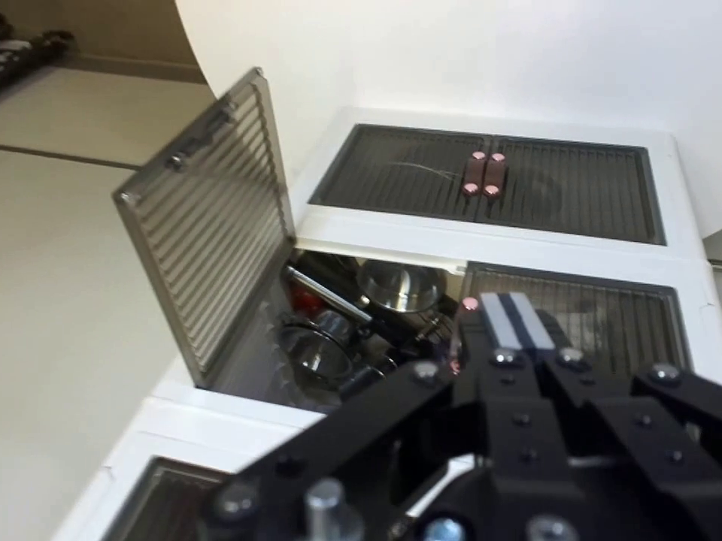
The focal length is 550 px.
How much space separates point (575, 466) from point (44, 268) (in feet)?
4.006

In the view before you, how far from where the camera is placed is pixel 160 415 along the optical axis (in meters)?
0.456

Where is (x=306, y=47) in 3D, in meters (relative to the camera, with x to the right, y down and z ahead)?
(-0.076, -0.317, 0.791)

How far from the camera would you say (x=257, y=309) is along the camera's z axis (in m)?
0.547

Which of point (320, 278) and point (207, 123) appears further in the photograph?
point (320, 278)

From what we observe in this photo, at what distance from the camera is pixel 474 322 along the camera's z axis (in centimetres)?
15.9

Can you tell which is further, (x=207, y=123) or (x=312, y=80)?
(x=312, y=80)

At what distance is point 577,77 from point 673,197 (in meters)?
0.203

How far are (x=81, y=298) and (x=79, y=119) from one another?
746mm

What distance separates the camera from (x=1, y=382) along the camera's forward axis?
36.50 inches

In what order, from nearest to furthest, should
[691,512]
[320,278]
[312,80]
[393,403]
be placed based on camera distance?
[691,512] < [393,403] < [320,278] < [312,80]

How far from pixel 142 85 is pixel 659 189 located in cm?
154.6

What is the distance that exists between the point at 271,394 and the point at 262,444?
0.239 meters

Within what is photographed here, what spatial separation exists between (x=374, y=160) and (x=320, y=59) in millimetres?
183

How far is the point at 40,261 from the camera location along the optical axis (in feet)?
3.755

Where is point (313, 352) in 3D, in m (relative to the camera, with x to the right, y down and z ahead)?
(-0.058, 0.103, 0.692)

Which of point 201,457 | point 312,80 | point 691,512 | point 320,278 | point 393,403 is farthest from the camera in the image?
point 312,80

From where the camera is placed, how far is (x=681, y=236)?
0.574 m

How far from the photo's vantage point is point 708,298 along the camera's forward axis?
50.5 centimetres

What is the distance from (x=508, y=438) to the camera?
92mm

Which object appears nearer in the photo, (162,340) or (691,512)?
(691,512)

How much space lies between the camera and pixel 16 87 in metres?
1.744

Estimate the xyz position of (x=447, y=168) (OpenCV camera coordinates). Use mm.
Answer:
(113, -133, 713)
